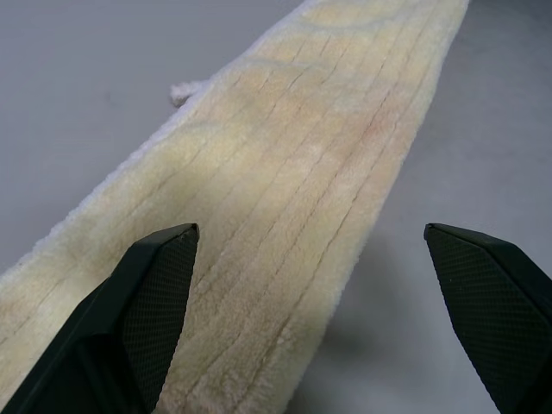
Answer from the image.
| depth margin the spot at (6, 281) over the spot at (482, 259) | 41 millimeters |
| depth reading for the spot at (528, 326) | 62 millimeters |
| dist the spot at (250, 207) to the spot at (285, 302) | 40 millimeters |
